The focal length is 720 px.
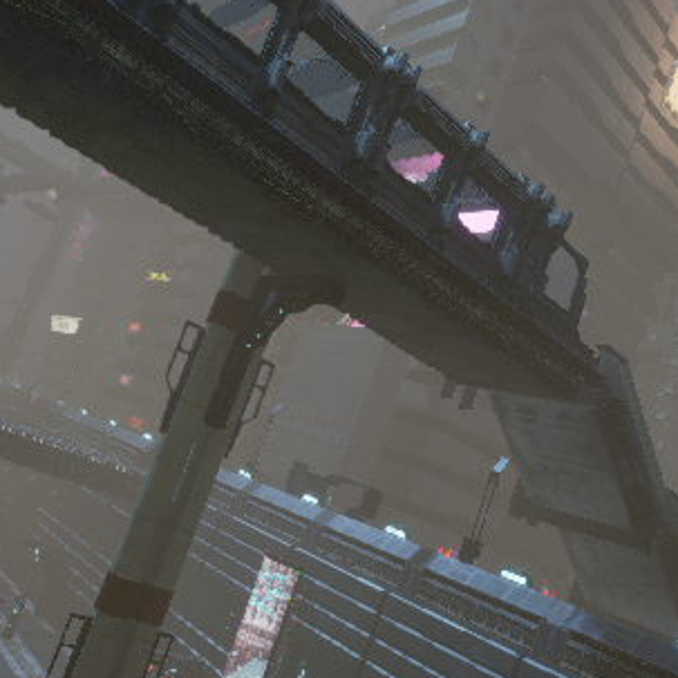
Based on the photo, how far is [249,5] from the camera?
17.4m

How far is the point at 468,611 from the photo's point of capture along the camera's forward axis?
28057mm

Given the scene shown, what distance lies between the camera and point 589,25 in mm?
60738

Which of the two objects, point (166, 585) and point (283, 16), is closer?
point (283, 16)

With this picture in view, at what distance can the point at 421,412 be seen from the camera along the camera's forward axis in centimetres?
5173

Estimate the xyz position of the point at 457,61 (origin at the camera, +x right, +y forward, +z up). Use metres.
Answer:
(8.08, 55.06, 20.26)

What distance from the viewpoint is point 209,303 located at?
7300 centimetres

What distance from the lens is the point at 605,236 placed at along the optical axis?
220 feet

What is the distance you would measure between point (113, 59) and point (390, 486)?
40972 mm

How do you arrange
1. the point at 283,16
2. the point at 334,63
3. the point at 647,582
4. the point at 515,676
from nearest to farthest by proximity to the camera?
the point at 283,16 → the point at 334,63 → the point at 515,676 → the point at 647,582

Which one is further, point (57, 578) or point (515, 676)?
point (57, 578)

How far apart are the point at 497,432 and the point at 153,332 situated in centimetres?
3611

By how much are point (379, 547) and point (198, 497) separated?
1264cm

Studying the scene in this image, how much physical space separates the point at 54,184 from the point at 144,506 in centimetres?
6049

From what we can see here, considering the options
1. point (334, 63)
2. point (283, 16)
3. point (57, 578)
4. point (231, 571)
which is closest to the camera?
point (283, 16)

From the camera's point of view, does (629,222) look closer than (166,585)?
No

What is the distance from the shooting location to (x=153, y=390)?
228 feet

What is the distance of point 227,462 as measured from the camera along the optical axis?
61.8 metres

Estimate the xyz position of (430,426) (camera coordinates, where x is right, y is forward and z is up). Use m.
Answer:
(5.87, 51.74, -6.08)

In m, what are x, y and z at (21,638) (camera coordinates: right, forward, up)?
(-19.55, 40.95, -18.45)

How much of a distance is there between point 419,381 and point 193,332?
2883cm

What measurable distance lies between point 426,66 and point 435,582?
40.6 meters

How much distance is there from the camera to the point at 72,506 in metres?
50.4
